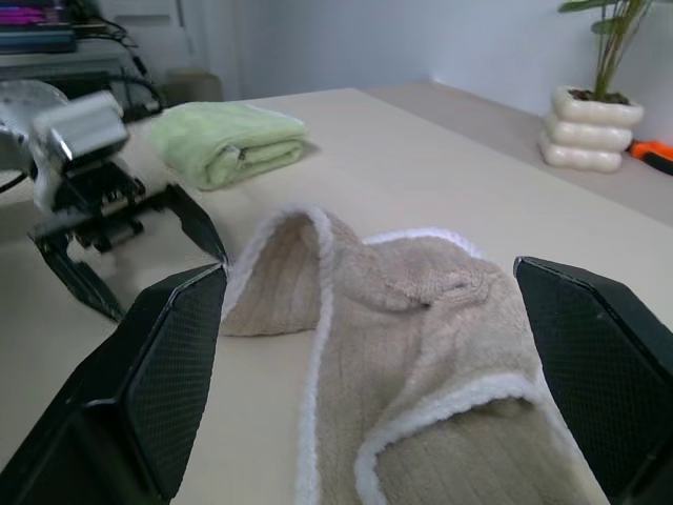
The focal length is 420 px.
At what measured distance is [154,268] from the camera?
1.004 ft

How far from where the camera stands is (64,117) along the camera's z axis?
23.6cm

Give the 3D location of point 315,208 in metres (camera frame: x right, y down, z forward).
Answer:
(-0.009, -0.025, 0.244)

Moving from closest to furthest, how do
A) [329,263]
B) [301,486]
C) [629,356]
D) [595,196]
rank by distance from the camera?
[629,356], [301,486], [329,263], [595,196]

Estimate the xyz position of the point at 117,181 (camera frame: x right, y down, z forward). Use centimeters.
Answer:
(-14.4, -4.8, 28.0)

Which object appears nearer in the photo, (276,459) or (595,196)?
(276,459)

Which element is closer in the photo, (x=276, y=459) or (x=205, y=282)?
(x=205, y=282)

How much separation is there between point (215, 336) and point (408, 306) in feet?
0.61

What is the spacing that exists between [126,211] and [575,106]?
0.49 m

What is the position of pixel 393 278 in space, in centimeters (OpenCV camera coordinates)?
(3.9, 1.6, 25.8)

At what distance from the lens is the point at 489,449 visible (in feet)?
0.61

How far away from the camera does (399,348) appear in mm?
241

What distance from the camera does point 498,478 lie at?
0.17 meters

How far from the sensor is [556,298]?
0.274ft

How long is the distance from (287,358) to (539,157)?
44.5cm

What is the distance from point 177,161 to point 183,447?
0.39 m

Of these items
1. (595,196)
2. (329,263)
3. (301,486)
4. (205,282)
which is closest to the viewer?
(205,282)

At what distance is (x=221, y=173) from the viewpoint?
0.43 metres

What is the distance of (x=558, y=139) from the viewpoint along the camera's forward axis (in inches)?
19.87

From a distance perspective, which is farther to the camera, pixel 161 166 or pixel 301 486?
pixel 161 166

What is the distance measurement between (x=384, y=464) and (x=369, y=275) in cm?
10.7

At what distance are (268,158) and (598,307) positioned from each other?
427mm

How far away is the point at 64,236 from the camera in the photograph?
0.27 m
